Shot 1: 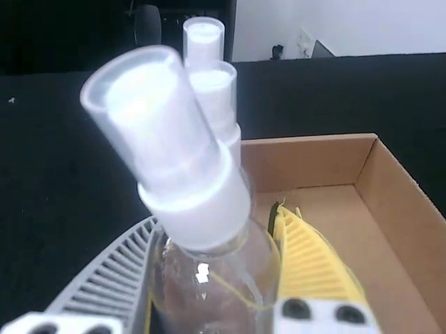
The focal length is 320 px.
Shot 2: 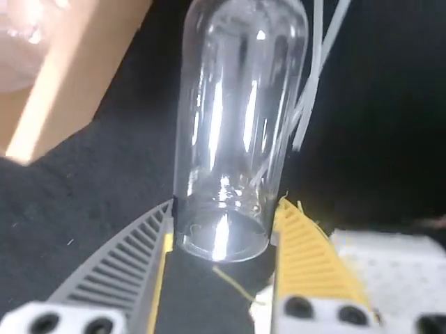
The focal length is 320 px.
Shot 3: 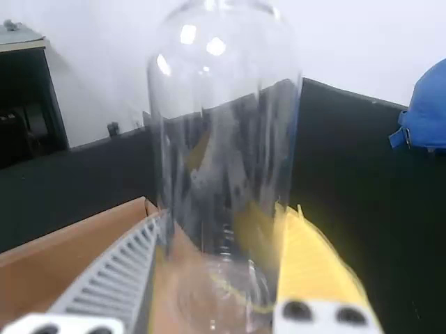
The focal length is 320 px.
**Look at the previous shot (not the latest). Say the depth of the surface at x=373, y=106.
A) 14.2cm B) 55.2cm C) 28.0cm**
A)

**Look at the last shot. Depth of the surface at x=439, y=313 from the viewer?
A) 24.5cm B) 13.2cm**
A)

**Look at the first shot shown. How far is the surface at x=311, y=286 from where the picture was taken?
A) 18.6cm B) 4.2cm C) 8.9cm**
C)

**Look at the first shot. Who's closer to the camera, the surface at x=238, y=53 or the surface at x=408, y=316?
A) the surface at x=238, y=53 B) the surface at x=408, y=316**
B)

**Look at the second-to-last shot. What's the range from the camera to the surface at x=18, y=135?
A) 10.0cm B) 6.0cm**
A)

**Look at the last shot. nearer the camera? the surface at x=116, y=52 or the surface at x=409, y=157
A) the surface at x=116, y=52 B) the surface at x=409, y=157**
B)

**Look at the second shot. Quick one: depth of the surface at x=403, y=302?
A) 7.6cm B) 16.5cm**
B)

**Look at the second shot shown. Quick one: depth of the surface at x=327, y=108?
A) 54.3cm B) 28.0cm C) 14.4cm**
C)

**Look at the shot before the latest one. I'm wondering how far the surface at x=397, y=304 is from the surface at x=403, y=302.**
0.3cm

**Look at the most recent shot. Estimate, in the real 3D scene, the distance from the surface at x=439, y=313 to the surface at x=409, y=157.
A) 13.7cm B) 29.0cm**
B)

